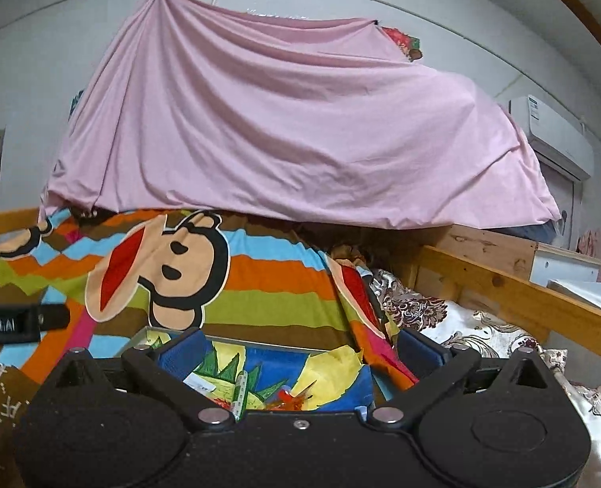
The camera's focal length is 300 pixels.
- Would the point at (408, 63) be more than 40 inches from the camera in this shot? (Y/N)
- N.
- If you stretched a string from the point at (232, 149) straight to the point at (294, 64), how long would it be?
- 12.0 inches.
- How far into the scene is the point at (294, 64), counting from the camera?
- 28.9 inches.
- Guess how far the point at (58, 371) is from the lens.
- 2.3 inches.
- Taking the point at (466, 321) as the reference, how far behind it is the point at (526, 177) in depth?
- 7.9 inches.
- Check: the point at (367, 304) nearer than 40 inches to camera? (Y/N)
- Y.
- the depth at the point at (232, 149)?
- 30.0 inches.
